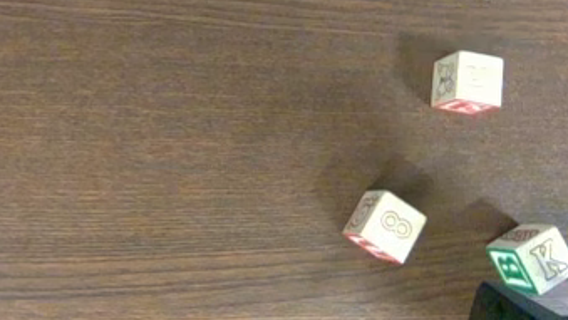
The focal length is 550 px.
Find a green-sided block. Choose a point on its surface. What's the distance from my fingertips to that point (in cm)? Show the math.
Where the fingertips would meet: pixel (200, 315), depth ≈ 9.5 cm
Green-sided block: pixel (533, 258), depth ≈ 31.5 cm
Forward = object depth - fingertip depth = 31.5 - 9.5 = 22.0 cm
Right of the fingertips ≈ 19.2 cm
Down from the fingertips ≈ 4.5 cm
Total distance = sqrt(forward^2 + right^2 + down^2) = sqrt(22.0^2 + 19.2^2 + 4.5^2) = 29.5 cm
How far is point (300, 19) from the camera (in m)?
0.352
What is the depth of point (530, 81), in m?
0.366
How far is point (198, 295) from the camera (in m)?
0.316
